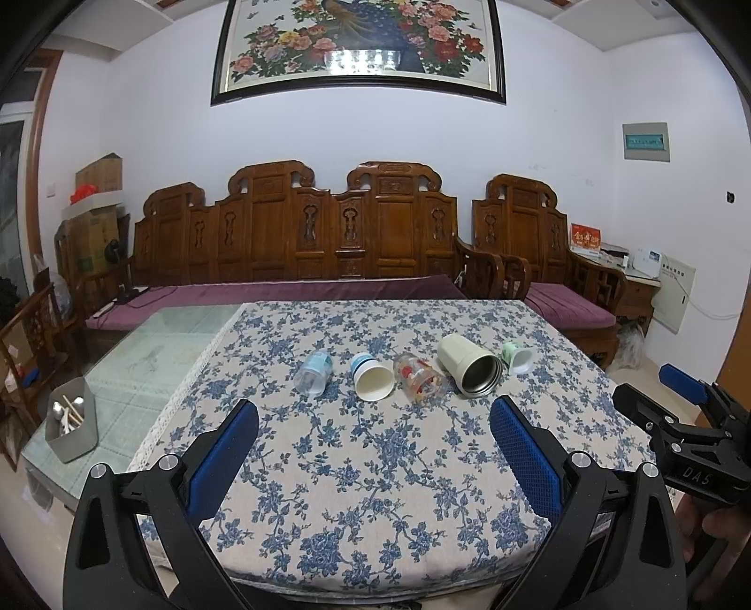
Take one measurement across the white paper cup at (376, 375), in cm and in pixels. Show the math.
True size ≈ 7.3 cm
Edge pixels: (352, 381), (393, 371)
Size in the image = √((393 − 352)² + (381 − 371)²) = 42 px
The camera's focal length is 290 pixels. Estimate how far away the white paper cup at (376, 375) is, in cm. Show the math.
Distance = focal length × true size ÷ size in the image = 290 × 7.3 ÷ 42 = 50.4 cm
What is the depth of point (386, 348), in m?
0.677
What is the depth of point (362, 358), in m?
0.533
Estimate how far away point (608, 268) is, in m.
1.183
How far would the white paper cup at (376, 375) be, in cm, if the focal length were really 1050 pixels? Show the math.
Distance = focal length × true size ÷ size in the image = 1050 × 7.3 ÷ 42 = 182.5 cm
